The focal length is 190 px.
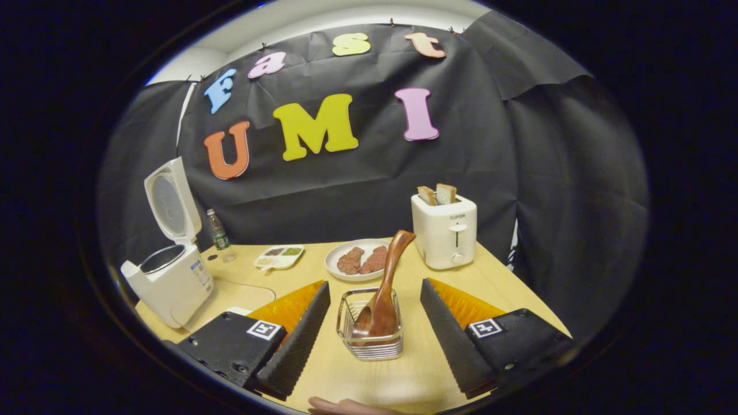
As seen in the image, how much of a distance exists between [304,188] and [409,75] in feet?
2.53

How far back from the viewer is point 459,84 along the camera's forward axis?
1.976 feet

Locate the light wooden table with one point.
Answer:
(490, 283)

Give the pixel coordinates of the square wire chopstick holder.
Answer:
(370, 325)

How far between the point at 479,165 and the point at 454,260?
59.3 centimetres

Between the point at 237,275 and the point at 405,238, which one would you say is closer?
the point at 405,238

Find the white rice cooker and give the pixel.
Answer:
(170, 279)

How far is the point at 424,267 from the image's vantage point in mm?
427

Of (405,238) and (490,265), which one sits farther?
(490,265)

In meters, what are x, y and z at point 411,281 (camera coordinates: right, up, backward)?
(0.089, -0.176, -0.379)

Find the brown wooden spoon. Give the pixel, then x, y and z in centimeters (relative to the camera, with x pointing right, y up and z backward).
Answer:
(385, 288), at (1.9, -11.7, -22.9)

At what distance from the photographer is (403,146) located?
738 mm

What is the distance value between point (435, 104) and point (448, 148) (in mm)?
239

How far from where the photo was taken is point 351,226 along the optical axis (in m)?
0.86

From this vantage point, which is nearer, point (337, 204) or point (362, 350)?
point (362, 350)

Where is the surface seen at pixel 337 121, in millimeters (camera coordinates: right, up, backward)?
(-144, 440, -706)

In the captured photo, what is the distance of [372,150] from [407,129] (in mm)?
185

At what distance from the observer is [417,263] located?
0.45 metres

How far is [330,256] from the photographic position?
0.51 m

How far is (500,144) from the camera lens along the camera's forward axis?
665 mm

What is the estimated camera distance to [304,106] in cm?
66.6
